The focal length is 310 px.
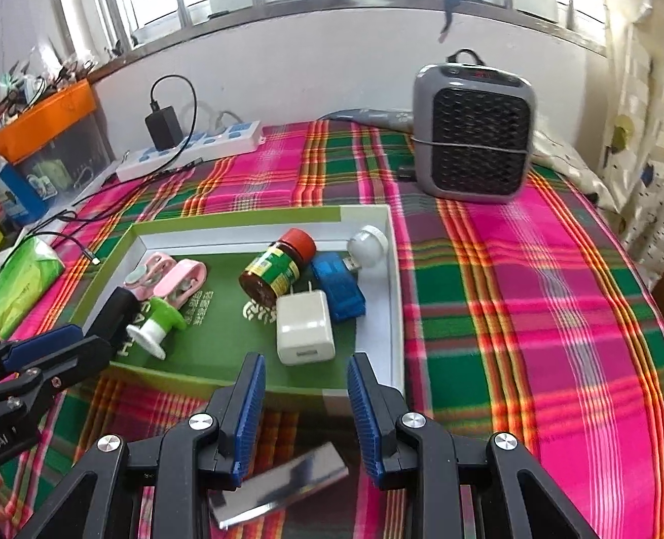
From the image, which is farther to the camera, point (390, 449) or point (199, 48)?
point (199, 48)

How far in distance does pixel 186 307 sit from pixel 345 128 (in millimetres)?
367

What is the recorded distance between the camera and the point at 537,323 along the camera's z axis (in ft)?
0.61

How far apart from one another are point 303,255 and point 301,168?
0.18 m

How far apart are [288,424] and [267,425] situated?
0.49 inches

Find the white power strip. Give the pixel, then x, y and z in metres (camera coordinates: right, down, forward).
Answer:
(191, 151), at (-0.206, -0.180, 0.411)

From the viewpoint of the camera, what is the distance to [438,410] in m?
0.16

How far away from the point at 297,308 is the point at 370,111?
1.214ft

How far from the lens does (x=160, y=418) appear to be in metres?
0.16

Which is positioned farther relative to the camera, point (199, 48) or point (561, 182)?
point (199, 48)

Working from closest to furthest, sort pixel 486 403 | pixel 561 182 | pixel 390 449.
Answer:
1. pixel 390 449
2. pixel 486 403
3. pixel 561 182

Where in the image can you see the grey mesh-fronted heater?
[475, 133]

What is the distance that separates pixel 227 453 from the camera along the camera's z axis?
0.218 feet

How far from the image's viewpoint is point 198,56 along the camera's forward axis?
1.370 feet

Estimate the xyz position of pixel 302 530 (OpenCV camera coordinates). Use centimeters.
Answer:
(-1.1, 13.1, 11.5)

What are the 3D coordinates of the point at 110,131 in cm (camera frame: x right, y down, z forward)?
(-47.5, -31.4, 50.9)

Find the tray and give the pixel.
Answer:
[222, 378]

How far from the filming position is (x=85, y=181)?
46.9cm

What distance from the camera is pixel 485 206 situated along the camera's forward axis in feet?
0.93

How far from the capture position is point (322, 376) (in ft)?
0.58
